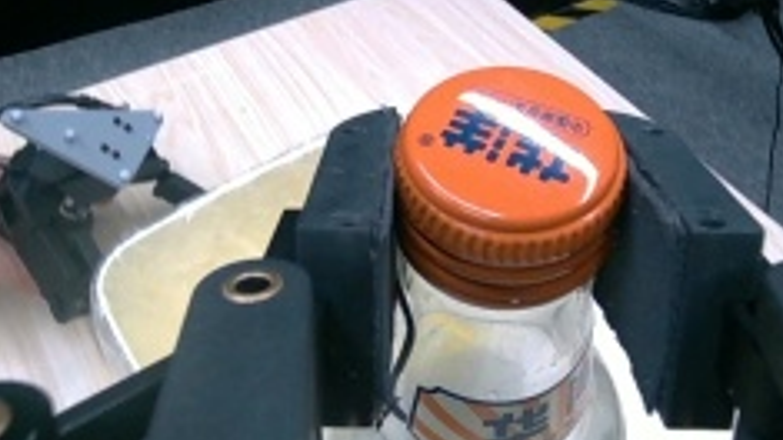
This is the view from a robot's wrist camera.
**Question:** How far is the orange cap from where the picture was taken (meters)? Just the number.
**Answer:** 0.09

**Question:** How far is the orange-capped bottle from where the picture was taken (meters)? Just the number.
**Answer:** 0.10

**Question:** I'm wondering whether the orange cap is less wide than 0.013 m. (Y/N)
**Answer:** N

